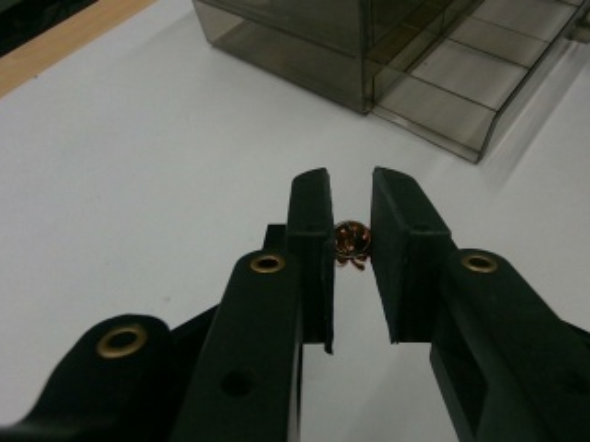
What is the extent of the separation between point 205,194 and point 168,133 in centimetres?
5.6

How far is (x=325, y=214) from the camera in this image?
3.43 inches

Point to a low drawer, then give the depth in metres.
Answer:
(474,87), 0.216 metres

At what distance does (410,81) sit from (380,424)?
0.148 meters

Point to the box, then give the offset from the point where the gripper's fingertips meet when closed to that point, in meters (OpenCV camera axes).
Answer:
(412,56), offset (0.054, -0.089, 0.114)

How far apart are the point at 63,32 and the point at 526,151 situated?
0.390 metres

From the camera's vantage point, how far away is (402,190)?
0.316 ft

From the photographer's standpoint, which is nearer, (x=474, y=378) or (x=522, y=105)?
(x=474, y=378)

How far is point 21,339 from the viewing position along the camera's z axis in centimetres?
17.9

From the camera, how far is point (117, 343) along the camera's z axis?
0.206 ft

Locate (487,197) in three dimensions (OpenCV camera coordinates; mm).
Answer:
(87, -10, 175)

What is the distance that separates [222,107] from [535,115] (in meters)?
0.174

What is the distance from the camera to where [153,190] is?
21.5cm

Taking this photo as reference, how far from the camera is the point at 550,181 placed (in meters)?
0.174

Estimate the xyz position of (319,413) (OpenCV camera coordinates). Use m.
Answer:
(0.009, 0.068, 0.140)

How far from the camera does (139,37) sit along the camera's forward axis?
0.305 meters

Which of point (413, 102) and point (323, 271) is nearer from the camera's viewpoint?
point (323, 271)

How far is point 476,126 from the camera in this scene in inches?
6.94

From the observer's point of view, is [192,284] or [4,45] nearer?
[192,284]
